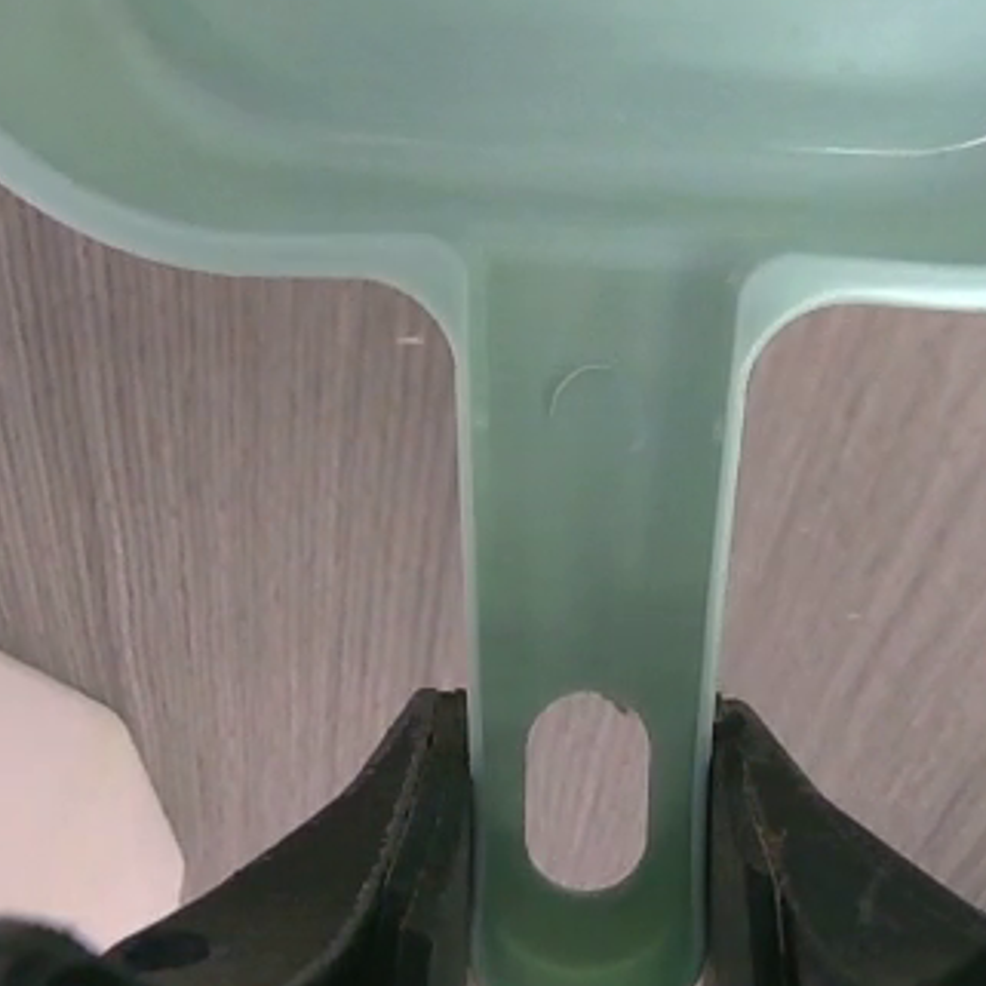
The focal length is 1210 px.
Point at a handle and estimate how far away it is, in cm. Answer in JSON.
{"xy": [597, 367], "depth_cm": 10.1}
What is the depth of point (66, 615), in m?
0.239
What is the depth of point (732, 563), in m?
0.232
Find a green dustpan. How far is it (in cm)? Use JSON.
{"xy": [637, 96], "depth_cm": 11.4}
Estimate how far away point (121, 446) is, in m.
0.208
